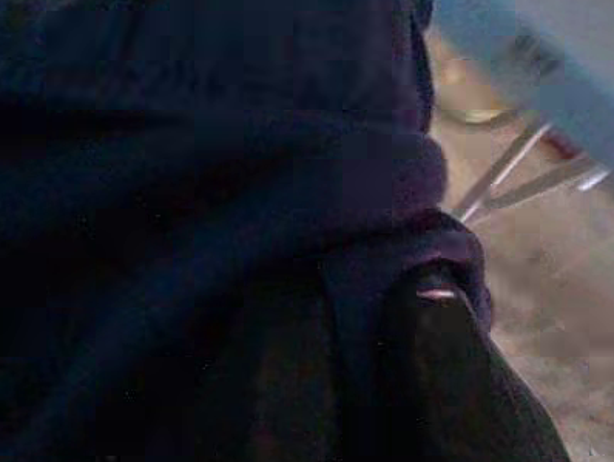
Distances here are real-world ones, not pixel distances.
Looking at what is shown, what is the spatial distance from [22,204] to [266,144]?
0.116ft

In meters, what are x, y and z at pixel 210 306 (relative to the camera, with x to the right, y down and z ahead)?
(-0.012, 0.009, 0.077)

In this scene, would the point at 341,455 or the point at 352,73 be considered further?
the point at 352,73

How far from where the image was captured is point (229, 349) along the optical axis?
6.6 centimetres

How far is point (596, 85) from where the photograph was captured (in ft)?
1.103

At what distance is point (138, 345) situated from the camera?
0.255 feet

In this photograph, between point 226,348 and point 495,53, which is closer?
point 226,348

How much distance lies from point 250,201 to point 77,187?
0.025 metres

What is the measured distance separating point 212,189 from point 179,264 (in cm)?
1.2

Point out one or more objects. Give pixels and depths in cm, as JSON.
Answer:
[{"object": "fabric", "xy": [108, 172], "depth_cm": 8.4}]

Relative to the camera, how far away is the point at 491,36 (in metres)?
0.344

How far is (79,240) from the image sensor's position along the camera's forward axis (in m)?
0.086

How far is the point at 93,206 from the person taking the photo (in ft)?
0.278

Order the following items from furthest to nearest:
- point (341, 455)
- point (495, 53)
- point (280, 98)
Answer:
point (495, 53)
point (280, 98)
point (341, 455)

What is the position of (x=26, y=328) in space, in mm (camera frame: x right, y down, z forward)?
(-40, 14, 88)

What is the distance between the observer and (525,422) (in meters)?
0.062

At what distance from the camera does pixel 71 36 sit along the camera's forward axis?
92mm

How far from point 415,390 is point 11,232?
2.35 inches
